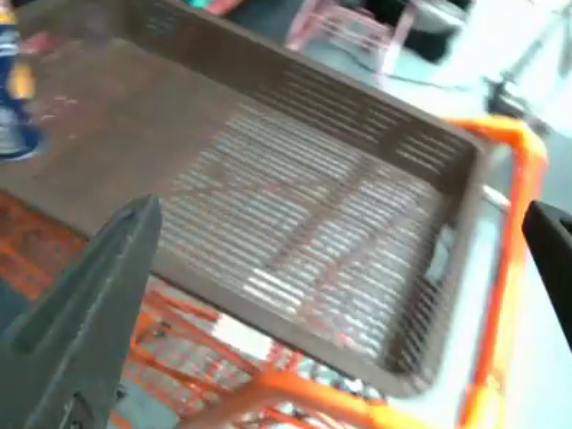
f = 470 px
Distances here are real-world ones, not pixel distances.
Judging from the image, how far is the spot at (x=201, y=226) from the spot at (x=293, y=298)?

4.5 in

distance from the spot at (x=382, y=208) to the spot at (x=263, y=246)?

5.4 in

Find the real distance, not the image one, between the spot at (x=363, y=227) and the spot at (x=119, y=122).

11.2 in

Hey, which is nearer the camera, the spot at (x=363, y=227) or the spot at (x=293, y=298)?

the spot at (x=293, y=298)

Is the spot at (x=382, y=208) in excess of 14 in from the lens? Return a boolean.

true

